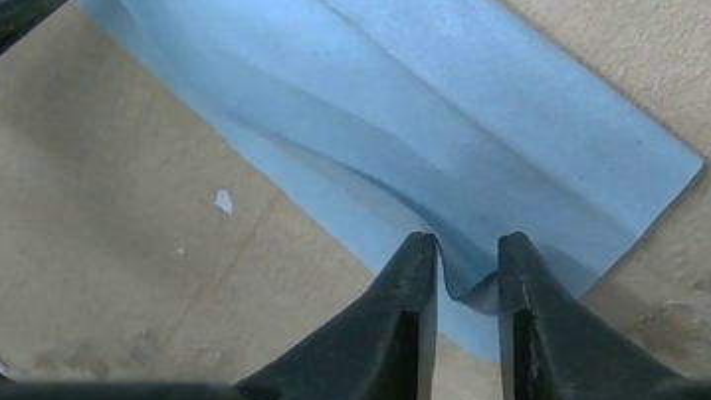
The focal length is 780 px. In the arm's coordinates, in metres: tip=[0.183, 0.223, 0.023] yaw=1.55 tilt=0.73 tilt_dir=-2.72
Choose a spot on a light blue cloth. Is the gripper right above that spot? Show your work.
Light blue cloth: at (365, 76)
Spot straight below the gripper: (486, 232)
Error right in the picture ~ -0.027 m
Error up in the picture ~ 0.031 m
Picture right, in the arm's axes = (cos(yaw), sin(yaw)) = (cos(1.55), sin(1.55)) = (0.021, 1.000)
Picture up, in the arm's axes = (-sin(yaw), cos(yaw)) = (-1.000, 0.021)
Move = error right * picture right + error up * picture up = -0.027 * (0.021, 1.000) + 0.031 * (-1.000, 0.021) = (-0.032, -0.026) m
Target = tip + move = (0.183, 0.223) + (-0.032, -0.026) = (0.151, 0.197) m
Length of the move = sqrt((-0.032)**2 + (-0.026)**2) = 0.041 m
Lined up (within 0.02 m)? 0.041 >= 0.02, so no
